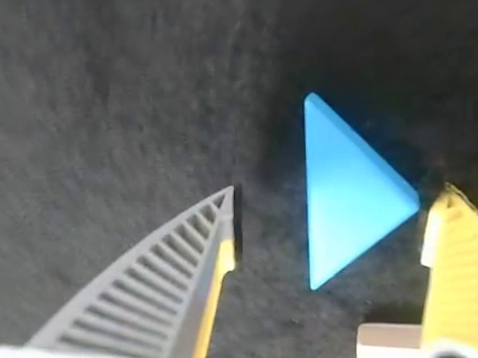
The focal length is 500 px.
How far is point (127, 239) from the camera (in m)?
0.153
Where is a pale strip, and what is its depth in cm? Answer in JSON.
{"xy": [390, 339], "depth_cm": 13.8}
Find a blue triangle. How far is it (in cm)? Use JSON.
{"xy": [350, 188], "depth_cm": 11.9}
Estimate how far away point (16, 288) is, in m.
0.171
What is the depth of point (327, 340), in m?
0.146
